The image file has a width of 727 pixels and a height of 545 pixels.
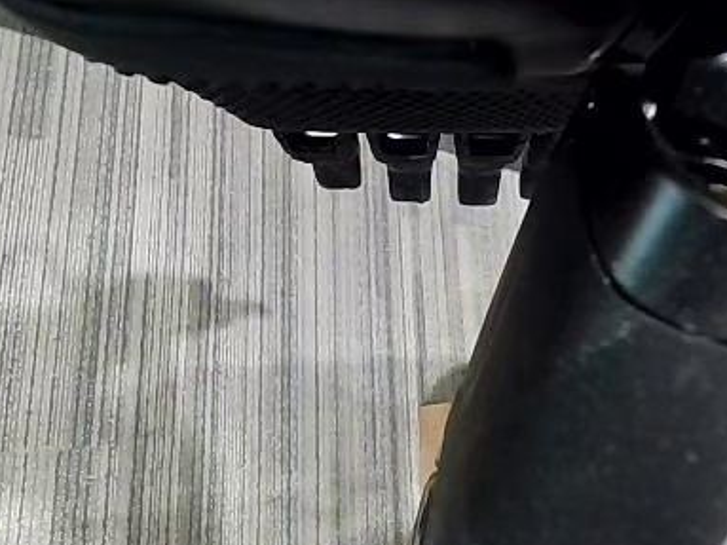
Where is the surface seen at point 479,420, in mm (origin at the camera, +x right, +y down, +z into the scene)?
(17, 21, 84)

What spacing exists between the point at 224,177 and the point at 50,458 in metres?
0.30

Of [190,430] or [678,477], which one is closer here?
[678,477]

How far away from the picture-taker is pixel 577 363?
68mm

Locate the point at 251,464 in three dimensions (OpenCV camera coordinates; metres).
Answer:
(-0.107, 0.189, 0.617)

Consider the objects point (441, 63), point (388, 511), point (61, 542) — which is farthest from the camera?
point (388, 511)

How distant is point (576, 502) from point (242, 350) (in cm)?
58.1

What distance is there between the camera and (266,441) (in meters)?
0.62

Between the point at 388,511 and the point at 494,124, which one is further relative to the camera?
the point at 388,511

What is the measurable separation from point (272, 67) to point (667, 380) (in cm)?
5.8

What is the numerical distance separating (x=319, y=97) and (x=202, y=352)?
0.57 meters

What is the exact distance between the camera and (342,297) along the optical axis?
27.17 inches

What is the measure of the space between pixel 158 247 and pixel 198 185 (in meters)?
0.08

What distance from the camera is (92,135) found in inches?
24.60

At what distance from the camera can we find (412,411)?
0.69 meters

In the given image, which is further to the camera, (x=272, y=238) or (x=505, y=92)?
(x=272, y=238)

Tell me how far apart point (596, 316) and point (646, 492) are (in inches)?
1.02

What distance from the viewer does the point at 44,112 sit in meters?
0.61

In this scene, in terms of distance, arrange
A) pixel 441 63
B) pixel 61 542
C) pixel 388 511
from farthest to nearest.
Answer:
pixel 388 511 > pixel 61 542 > pixel 441 63

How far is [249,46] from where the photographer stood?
0.06 metres

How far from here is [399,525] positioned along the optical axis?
660 millimetres

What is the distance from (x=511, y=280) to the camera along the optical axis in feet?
0.25

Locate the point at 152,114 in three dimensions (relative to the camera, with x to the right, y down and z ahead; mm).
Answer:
(-221, -169, 651)
